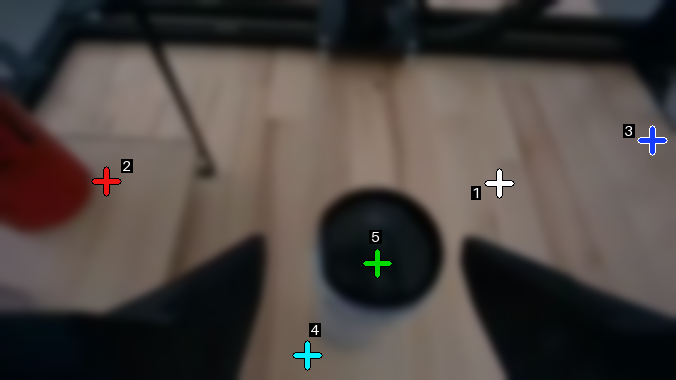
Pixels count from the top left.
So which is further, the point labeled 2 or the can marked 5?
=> My answer is the point labeled 2.
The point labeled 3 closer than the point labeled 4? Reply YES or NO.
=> NO
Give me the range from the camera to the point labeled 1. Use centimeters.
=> Roughly 35 centimeters from the viewpoint.
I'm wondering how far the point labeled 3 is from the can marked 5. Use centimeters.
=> roughly 44 centimeters
